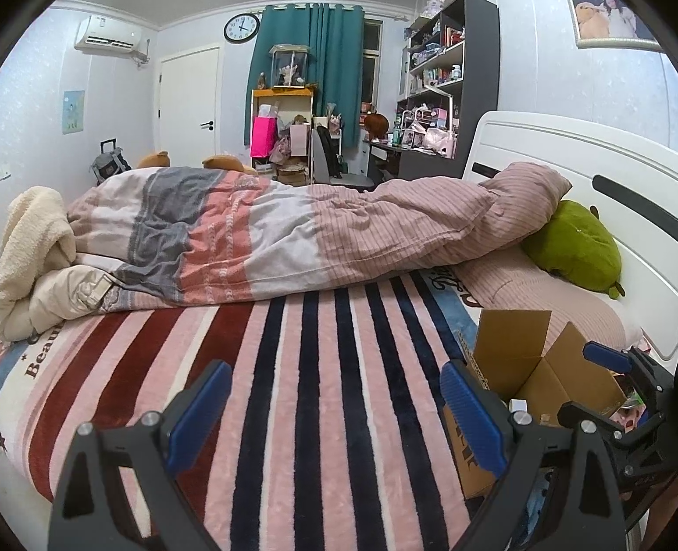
pixel of the rumpled duvet:
(294, 235)
